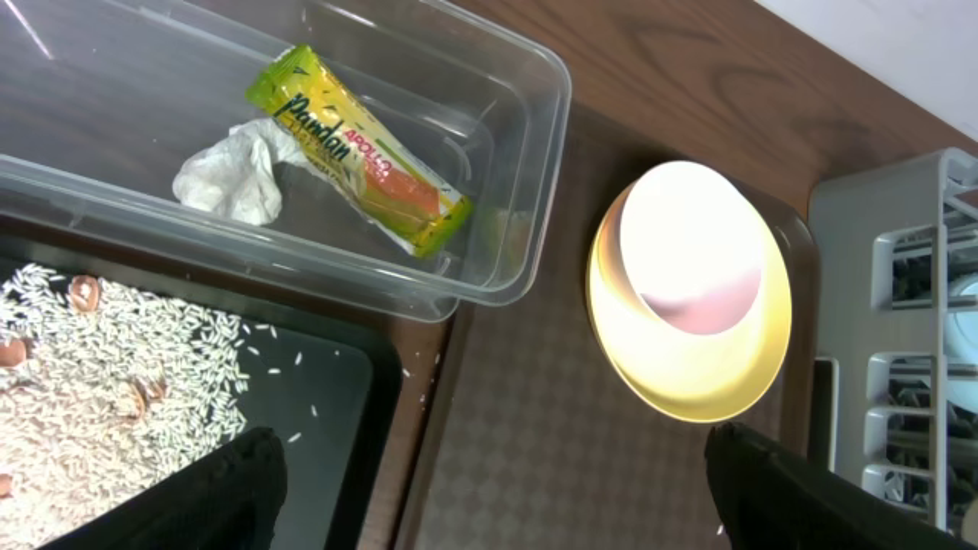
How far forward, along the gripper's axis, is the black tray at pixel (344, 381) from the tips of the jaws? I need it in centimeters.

Along the gripper's pointing direction, the black tray lies ahead of the fingertips by 16.0 cm.

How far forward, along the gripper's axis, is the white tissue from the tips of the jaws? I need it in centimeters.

Along the gripper's pointing direction, the white tissue lies ahead of the fingertips by 17.0 cm.

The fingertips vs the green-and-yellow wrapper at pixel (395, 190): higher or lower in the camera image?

The fingertips are lower in the camera image.

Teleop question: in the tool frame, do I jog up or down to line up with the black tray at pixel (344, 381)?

In the gripper's frame, the vertical direction toward the black tray at pixel (344, 381) is down.

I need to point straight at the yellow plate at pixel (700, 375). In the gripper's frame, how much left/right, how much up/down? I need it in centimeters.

The alignment correction needed for the yellow plate at pixel (700, 375) in the gripper's frame is 15.6 cm to the right and 15.9 cm down.

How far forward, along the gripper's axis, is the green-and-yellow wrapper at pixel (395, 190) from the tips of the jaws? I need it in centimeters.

Along the gripper's pointing direction, the green-and-yellow wrapper lies ahead of the fingertips by 21.9 cm.

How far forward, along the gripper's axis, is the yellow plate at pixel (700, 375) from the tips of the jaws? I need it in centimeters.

Along the gripper's pointing direction, the yellow plate lies ahead of the fingertips by 23.2 cm.

